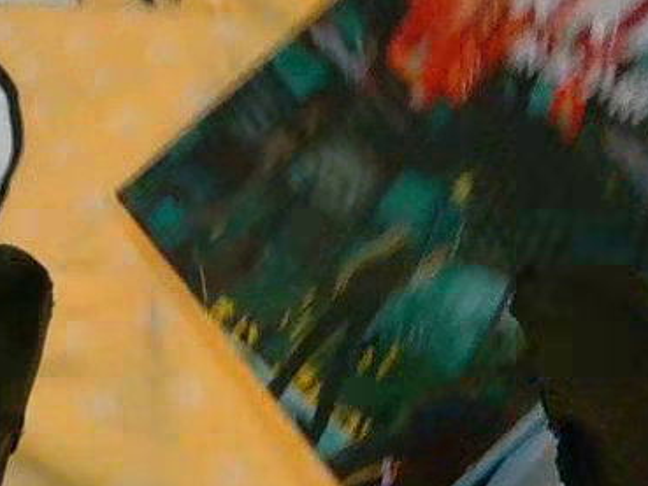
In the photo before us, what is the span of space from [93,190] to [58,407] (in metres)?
0.073

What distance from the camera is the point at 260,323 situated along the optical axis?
0.596 ft

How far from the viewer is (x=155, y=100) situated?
235 mm

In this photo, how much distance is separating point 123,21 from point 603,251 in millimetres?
186

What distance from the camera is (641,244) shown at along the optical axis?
0.153 metres

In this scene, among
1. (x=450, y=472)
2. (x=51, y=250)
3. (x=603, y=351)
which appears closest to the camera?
(x=603, y=351)

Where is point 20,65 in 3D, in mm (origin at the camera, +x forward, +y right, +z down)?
(265, -118, -69)

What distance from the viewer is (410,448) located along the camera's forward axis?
5.98 inches

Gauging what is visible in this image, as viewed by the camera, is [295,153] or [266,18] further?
[266,18]

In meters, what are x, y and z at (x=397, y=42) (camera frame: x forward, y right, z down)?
(0.209, 0.021, -0.058)

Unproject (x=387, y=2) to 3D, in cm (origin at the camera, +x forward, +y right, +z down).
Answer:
(21.9, 1.9, -7.3)

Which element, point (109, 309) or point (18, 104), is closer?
point (109, 309)

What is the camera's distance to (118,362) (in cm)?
19.7

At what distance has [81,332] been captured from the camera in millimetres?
204

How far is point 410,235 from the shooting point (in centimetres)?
17.6

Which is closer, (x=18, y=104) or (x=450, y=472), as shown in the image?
(x=450, y=472)

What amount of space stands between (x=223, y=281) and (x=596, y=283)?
0.393 feet

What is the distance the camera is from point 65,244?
222 millimetres

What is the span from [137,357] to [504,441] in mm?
101

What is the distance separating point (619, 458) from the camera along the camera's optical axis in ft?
0.264

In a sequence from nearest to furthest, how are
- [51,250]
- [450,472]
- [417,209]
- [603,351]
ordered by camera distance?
[603,351] → [450,472] → [417,209] → [51,250]

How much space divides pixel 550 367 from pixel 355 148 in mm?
113

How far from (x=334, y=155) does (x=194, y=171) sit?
0.150 ft
